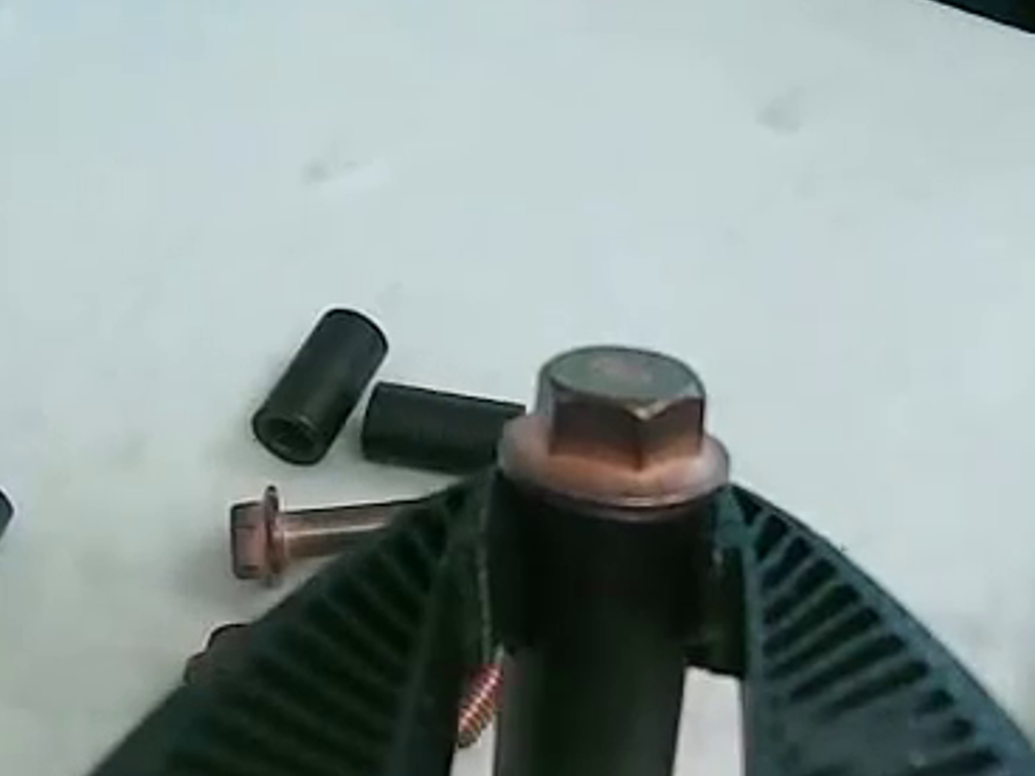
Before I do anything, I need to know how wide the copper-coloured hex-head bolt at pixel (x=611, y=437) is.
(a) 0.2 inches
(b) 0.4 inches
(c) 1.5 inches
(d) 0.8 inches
d

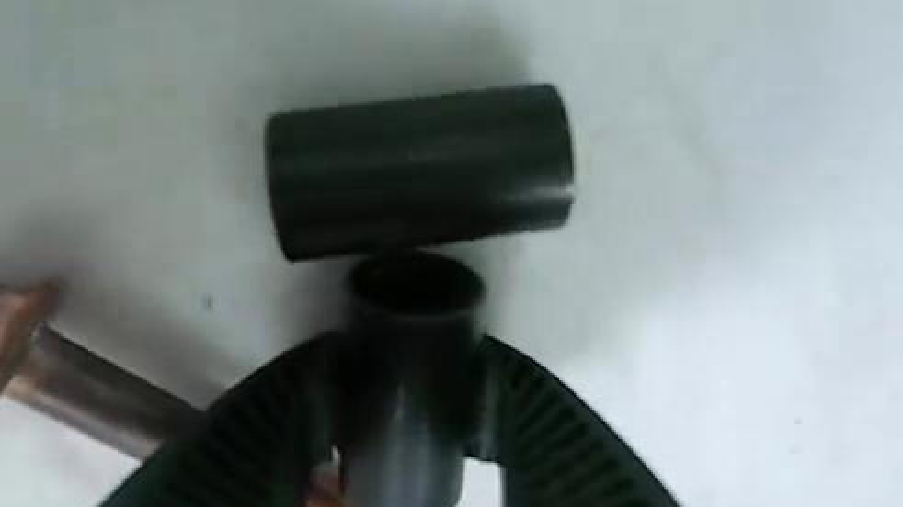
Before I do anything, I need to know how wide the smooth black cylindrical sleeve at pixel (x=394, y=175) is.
0.7 inches

